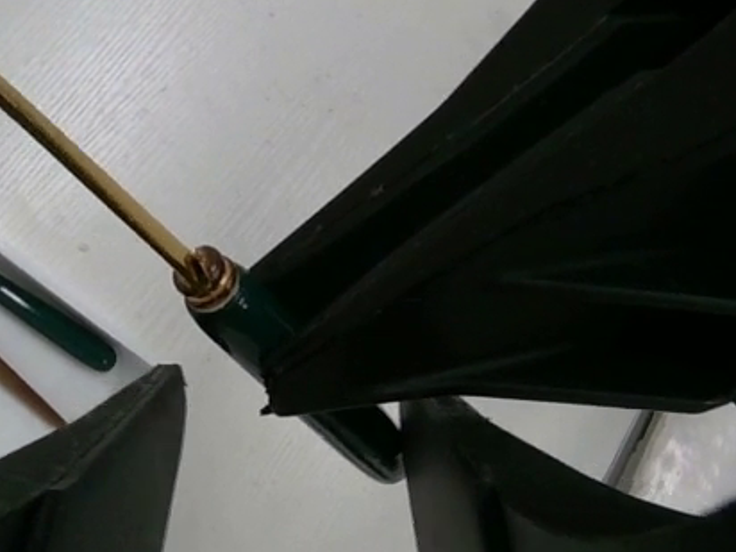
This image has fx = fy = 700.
Is the surface at (186,183) nearer to the point the photo was taken from than the surface at (474,465)?

no

Is the surface at (602,225) nearer to the point the photo was taken from than the surface at (227,231)?

yes

Is the surface at (261,456) nearer to the point the photo was taken from than the surface at (56,413)?

no

Depth estimate for the surface at (304,520), please. Reply in plain English.

38.7cm, roughly.

Compute the norm of the vector from the surface at (304,520) to the surface at (261,456). Reply in plain English.

Roughly 4.6cm.

